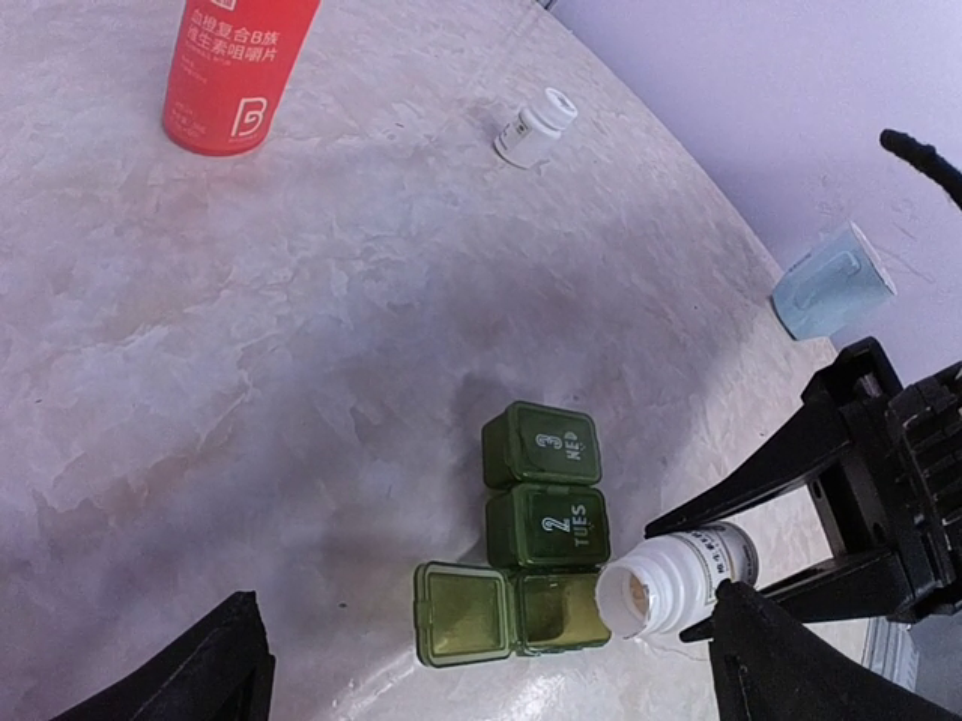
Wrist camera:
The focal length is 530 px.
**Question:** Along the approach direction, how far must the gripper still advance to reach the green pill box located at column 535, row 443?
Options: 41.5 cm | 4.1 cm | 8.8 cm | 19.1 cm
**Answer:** 8.8 cm

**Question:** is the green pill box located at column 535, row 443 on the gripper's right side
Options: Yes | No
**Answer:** Yes

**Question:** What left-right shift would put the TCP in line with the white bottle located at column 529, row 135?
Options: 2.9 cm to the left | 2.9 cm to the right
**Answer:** 2.9 cm to the right

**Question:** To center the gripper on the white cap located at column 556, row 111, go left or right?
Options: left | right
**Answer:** right

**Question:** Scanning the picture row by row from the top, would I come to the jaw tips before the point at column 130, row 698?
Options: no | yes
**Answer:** yes

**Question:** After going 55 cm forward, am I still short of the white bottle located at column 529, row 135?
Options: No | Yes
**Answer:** No

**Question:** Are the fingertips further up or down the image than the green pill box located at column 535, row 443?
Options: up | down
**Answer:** down

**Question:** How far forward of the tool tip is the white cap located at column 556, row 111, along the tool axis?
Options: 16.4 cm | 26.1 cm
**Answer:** 26.1 cm

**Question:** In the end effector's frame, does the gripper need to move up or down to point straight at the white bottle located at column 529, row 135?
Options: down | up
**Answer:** up

